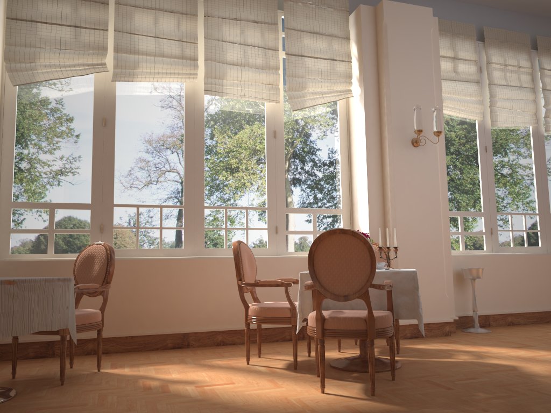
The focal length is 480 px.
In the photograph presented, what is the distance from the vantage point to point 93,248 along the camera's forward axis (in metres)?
3.61

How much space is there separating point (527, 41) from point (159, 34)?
4654 mm

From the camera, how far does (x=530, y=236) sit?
5849 mm

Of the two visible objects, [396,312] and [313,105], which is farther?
[313,105]

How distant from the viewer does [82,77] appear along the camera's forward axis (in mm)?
4424

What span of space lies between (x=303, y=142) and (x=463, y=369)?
2732 mm

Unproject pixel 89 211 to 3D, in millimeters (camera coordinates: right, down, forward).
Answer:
(-1682, -6, 4317)

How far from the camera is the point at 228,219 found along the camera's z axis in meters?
4.70

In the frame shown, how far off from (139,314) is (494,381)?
284 centimetres

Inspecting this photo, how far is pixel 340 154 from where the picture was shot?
516 cm

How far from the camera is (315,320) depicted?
280cm

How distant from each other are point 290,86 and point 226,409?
3332 millimetres

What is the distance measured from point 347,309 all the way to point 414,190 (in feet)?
6.84

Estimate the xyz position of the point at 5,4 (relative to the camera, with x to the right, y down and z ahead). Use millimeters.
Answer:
(-2421, -1866, 4273)

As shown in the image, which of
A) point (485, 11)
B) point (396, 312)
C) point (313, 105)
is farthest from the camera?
point (485, 11)

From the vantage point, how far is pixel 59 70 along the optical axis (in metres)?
4.16

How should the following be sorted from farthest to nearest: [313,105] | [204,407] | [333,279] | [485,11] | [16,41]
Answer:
1. [485,11]
2. [313,105]
3. [16,41]
4. [333,279]
5. [204,407]

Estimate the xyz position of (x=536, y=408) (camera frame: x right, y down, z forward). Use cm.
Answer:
(129, 97, 235)

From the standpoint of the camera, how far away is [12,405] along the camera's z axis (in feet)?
8.44

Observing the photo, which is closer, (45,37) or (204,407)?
(204,407)

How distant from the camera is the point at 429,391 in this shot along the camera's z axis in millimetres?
2714

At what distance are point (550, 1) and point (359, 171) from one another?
3.63 metres

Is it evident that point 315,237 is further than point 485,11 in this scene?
No
